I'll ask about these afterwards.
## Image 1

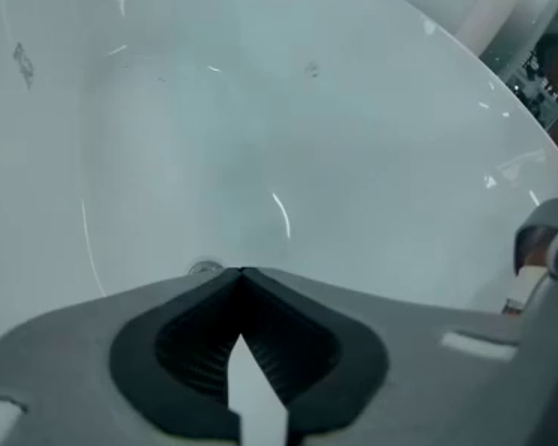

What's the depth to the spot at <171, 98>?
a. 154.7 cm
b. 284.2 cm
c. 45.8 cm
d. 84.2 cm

c. 45.8 cm

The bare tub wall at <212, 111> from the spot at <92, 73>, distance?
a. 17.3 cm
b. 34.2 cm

b. 34.2 cm

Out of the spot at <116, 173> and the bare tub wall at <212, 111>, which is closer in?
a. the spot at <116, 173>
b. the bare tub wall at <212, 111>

a. the spot at <116, 173>

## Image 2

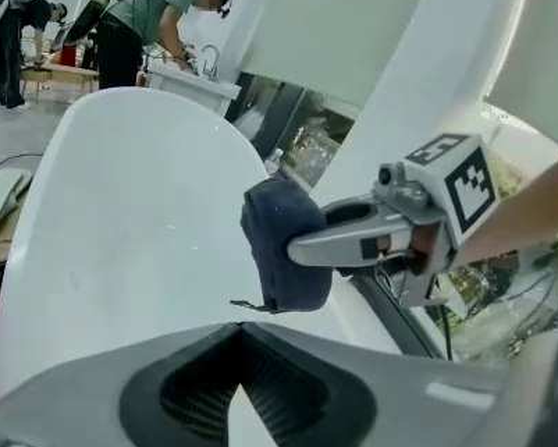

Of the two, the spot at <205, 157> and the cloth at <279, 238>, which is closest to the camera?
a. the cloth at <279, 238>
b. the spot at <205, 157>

a. the cloth at <279, 238>

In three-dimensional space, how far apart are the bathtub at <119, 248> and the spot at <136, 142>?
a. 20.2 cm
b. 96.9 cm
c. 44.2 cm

c. 44.2 cm

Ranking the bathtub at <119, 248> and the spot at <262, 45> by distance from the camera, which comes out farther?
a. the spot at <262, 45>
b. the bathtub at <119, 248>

a. the spot at <262, 45>

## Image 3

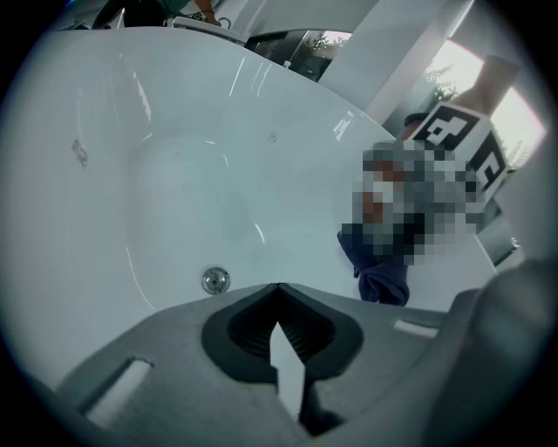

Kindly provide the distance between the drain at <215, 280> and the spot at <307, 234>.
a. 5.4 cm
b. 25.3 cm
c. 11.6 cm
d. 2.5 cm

b. 25.3 cm

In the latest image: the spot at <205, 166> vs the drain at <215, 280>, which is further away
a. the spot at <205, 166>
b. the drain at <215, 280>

a. the spot at <205, 166>

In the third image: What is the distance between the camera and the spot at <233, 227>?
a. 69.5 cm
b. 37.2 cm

b. 37.2 cm

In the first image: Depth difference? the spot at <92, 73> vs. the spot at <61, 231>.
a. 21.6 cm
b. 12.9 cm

b. 12.9 cm

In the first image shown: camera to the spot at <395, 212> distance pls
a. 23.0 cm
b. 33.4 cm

b. 33.4 cm

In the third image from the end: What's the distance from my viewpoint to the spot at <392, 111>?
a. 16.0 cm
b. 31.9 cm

b. 31.9 cm

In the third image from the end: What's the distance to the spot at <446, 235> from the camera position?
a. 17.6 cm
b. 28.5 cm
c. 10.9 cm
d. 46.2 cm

b. 28.5 cm

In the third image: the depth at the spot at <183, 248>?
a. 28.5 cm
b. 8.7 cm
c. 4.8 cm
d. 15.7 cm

a. 28.5 cm

